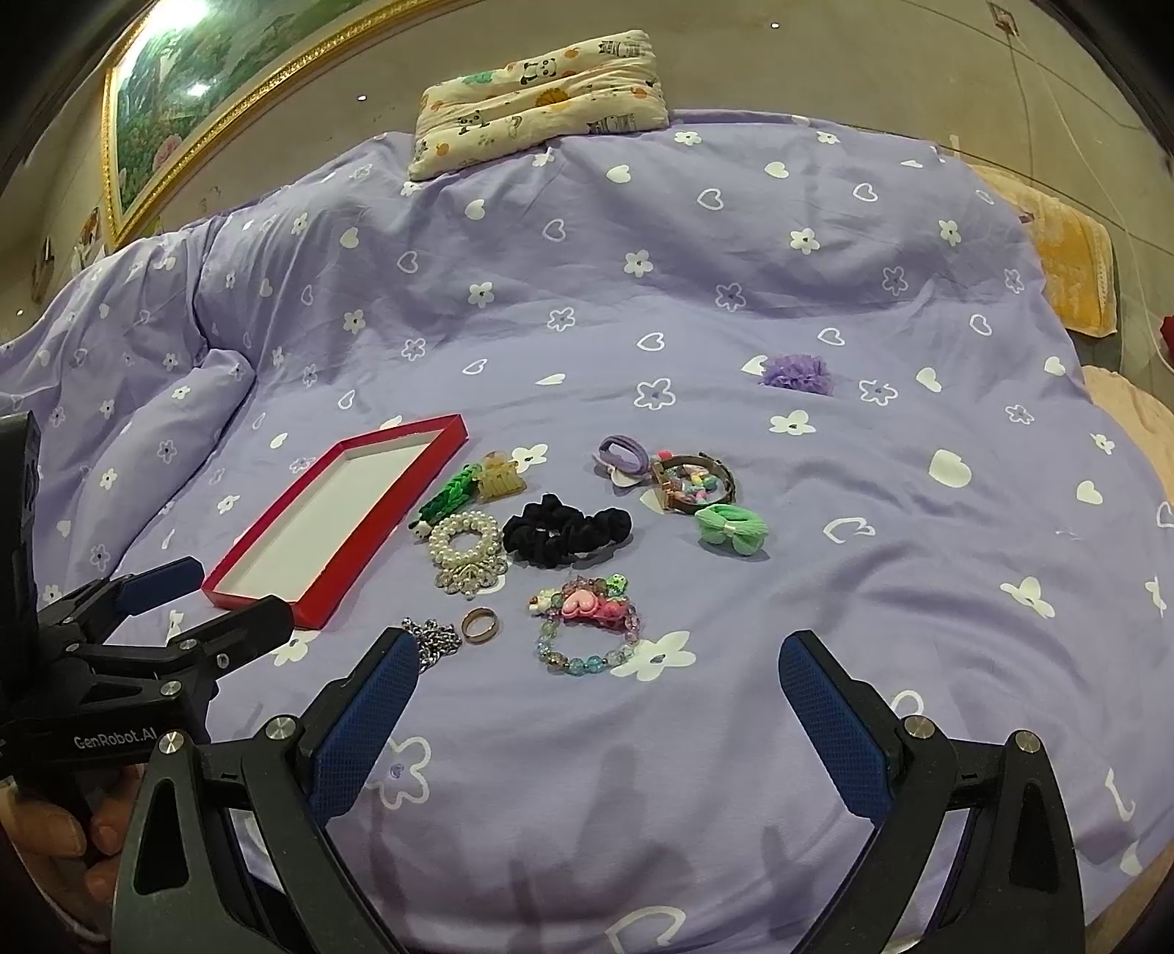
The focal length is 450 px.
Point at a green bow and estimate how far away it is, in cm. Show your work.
Pixel: (730, 530)
Opposite edges: (694, 515), (765, 539)
Apparent span = √((765 − 694)² + (539 − 515)²) = 75 px
Real span ≈ 4.7 cm
Distance from the camera = focal length × real span ÷ apparent span = 450 × 4.7 ÷ 75 = 28.2 cm
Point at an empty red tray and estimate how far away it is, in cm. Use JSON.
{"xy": [257, 535], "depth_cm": 40.9}
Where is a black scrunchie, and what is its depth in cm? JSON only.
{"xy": [565, 533], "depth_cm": 29.7}
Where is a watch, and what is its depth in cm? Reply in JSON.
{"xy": [695, 481], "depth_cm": 34.3}
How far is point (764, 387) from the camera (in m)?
0.41
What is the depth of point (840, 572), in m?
0.22
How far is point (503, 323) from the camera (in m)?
0.64
